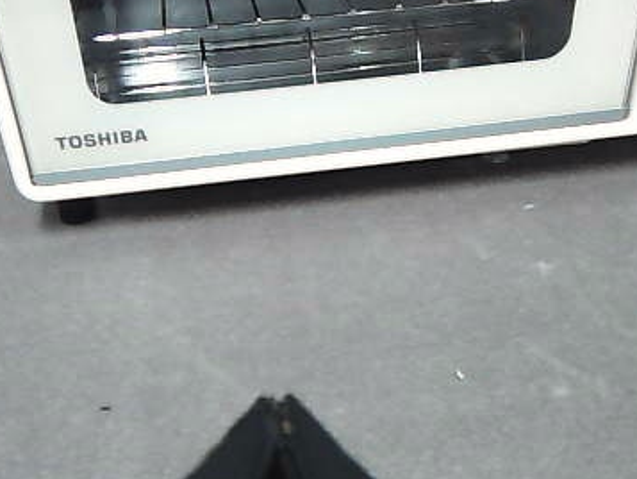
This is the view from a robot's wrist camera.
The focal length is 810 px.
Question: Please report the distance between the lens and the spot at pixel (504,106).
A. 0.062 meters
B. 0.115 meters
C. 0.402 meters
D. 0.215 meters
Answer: C

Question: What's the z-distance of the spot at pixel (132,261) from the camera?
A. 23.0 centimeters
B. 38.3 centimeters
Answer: B

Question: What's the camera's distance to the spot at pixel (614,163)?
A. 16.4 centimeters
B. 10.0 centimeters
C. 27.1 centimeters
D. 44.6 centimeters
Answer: D

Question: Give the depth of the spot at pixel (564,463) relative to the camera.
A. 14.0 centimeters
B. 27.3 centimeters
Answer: B

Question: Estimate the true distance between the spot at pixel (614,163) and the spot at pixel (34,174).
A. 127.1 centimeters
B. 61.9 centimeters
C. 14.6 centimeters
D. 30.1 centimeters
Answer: D

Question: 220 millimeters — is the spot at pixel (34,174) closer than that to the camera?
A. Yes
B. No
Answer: B

